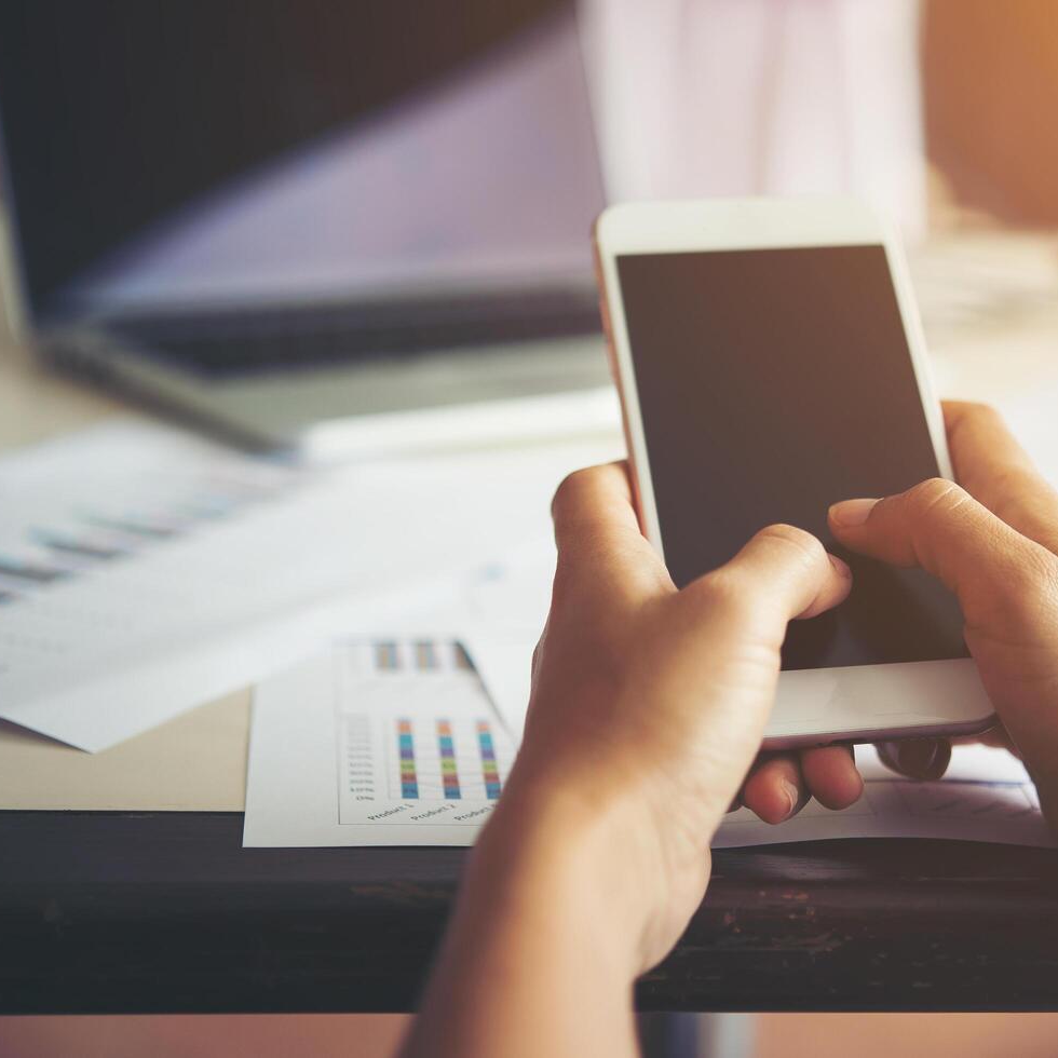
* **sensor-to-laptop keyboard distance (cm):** 71.0
